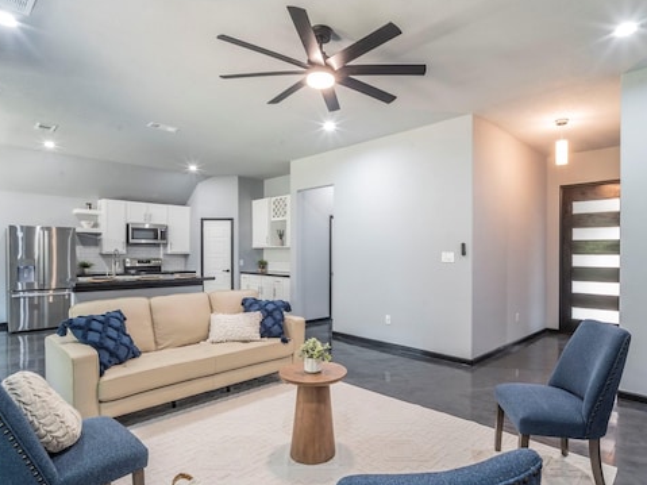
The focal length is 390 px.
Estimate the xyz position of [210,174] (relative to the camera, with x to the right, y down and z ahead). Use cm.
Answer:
(-232, -139, 825)

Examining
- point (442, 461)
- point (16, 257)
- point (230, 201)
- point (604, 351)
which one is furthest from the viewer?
point (230, 201)

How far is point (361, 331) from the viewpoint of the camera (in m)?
5.59

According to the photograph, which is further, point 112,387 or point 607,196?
point 607,196

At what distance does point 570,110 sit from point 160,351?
16.1ft

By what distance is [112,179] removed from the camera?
24.9 feet

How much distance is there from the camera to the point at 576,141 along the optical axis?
530cm

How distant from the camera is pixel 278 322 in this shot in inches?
155

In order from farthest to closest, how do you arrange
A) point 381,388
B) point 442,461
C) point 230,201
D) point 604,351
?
point 230,201 > point 381,388 > point 442,461 > point 604,351

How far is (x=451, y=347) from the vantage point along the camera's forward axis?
14.7 ft

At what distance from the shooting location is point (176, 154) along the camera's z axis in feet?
21.5

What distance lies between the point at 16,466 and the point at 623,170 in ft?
15.2

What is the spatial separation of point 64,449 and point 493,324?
4417 mm

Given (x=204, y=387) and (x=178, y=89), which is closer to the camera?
(x=204, y=387)

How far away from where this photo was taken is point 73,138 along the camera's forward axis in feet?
18.9

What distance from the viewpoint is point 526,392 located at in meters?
2.29

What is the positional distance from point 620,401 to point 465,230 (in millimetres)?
2199

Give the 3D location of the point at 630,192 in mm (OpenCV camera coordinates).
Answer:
(2784, -452, 3363)

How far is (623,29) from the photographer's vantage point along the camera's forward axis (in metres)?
2.71

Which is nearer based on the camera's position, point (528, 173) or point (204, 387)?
point (204, 387)

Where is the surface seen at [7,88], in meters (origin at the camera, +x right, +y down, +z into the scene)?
(-3.08, -1.50, 4.06)

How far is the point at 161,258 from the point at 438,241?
6.01 metres

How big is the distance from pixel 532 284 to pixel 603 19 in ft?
12.9
